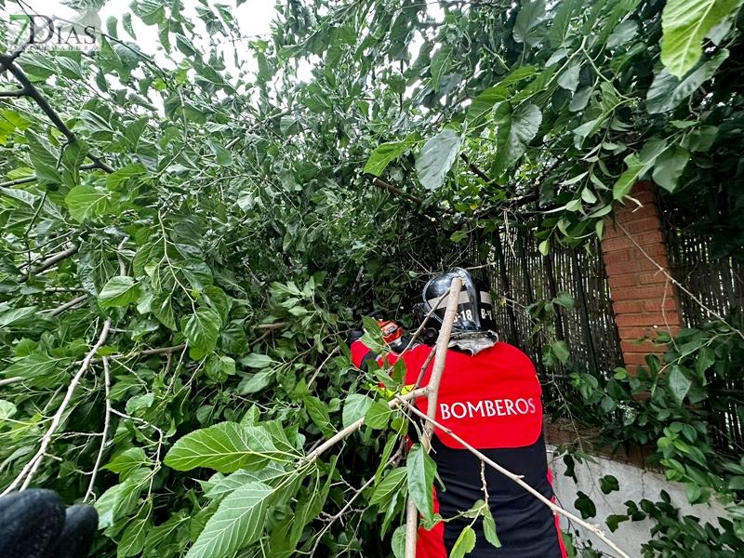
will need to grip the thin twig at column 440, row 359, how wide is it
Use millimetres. 24 millimetres
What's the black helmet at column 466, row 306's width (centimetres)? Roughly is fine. 26 centimetres
